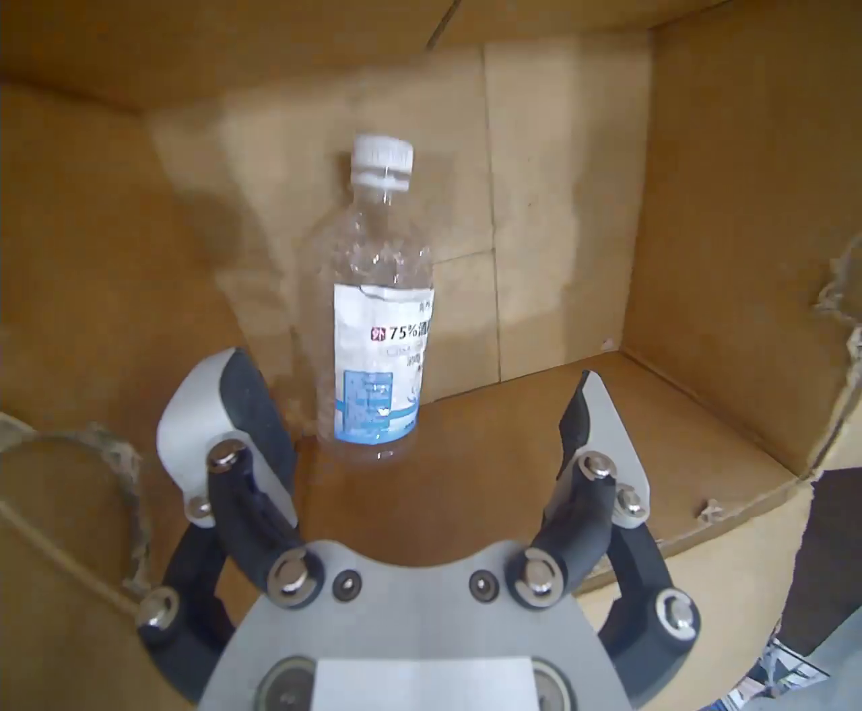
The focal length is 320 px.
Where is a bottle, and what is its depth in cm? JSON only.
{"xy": [375, 292], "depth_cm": 15.1}
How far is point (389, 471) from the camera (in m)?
0.213
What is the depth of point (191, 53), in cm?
10.5
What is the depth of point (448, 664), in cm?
4.8
